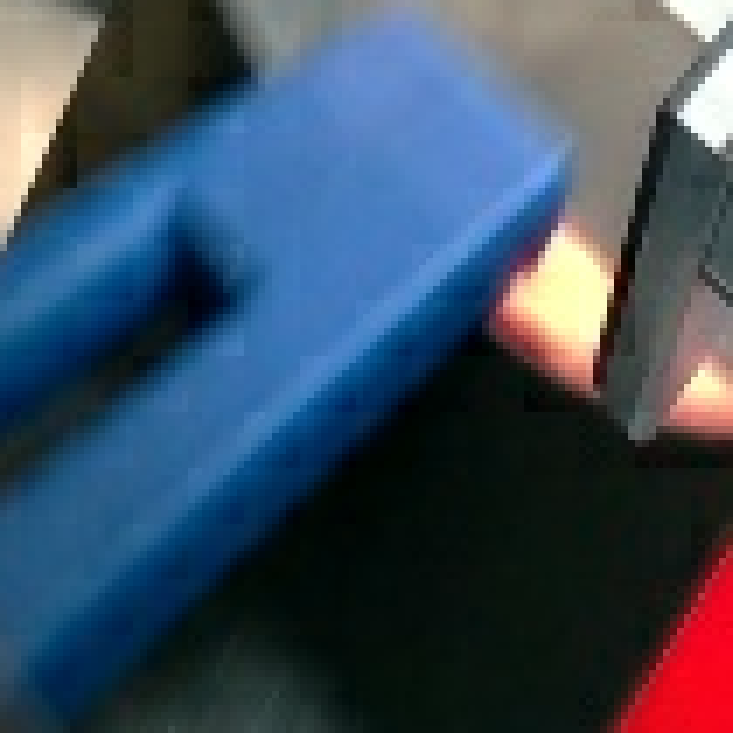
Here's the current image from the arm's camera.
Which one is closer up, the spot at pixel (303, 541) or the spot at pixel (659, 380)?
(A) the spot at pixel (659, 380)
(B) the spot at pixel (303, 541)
(A) the spot at pixel (659, 380)
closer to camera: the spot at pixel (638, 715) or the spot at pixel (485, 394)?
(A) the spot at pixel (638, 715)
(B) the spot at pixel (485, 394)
(B) the spot at pixel (485, 394)
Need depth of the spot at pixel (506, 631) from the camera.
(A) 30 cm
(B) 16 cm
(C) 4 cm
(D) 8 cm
(B) 16 cm
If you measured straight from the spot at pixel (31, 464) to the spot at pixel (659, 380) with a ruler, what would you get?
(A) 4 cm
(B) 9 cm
(B) 9 cm
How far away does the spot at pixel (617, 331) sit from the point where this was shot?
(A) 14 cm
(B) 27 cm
(A) 14 cm
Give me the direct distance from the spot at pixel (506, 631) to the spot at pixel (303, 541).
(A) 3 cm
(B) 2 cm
(A) 3 cm
